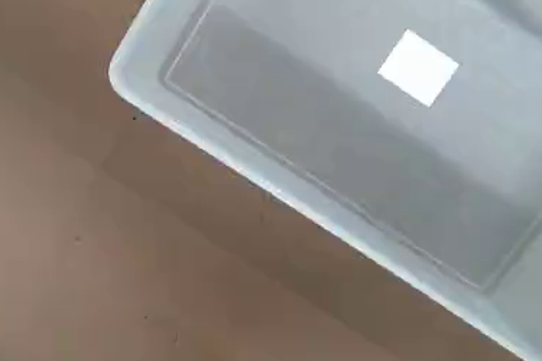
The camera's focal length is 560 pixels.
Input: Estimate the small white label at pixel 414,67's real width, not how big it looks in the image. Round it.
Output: about 5 centimetres
